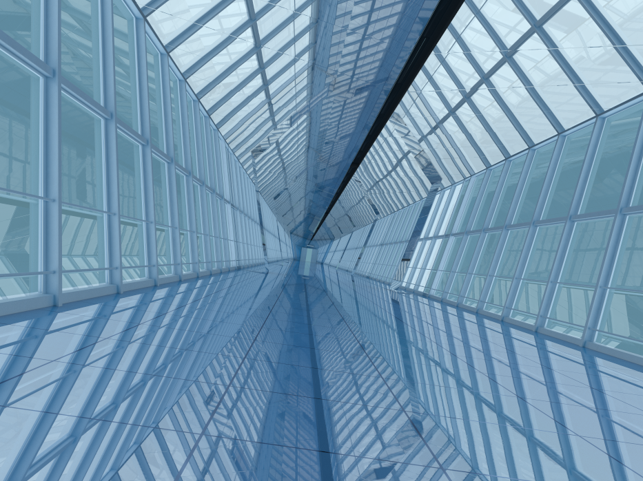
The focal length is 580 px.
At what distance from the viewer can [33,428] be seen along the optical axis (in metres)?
2.56

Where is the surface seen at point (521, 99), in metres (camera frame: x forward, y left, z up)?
(10.47, -3.69, 2.50)

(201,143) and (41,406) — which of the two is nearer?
(41,406)

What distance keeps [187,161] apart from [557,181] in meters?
25.7

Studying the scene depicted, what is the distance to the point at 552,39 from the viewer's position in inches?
283

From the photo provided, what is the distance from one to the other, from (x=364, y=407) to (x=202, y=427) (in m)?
1.12

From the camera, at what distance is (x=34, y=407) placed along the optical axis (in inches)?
111

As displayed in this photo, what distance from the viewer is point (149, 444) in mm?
2584

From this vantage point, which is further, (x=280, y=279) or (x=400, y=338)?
(x=280, y=279)

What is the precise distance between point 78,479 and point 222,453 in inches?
23.3

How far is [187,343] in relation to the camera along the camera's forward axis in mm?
4973

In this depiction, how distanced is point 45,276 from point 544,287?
2813 cm

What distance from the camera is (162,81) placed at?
12.1 m

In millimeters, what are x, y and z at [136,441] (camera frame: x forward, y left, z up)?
(2593, 706, -725)

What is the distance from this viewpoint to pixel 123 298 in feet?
24.4

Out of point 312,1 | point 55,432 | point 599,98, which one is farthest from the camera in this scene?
point 599,98

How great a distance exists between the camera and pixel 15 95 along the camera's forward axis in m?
32.1

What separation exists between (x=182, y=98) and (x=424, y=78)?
7409 mm

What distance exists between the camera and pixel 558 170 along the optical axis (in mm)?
33972

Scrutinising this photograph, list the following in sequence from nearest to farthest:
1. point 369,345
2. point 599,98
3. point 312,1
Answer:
point 369,345 → point 312,1 → point 599,98

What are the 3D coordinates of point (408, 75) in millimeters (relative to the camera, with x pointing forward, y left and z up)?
(8998, -1387, 2543)

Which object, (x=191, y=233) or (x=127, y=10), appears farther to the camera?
(x=127, y=10)

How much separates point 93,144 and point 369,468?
2718 cm
